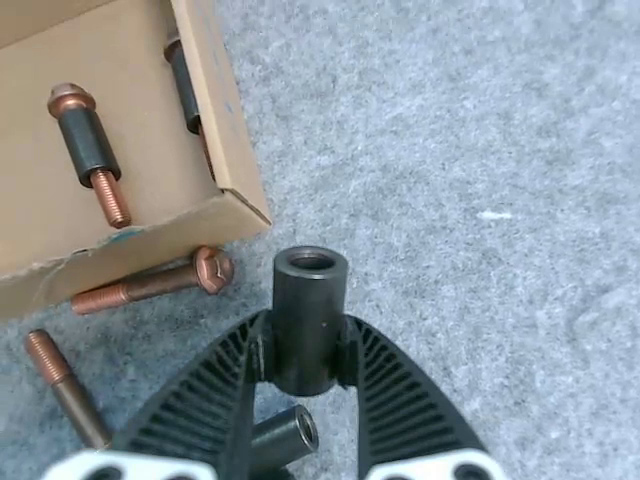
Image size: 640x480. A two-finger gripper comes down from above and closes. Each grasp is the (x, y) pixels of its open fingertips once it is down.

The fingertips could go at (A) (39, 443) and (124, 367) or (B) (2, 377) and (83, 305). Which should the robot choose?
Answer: A

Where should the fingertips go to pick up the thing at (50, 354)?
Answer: [[35, 414], [103, 357]]

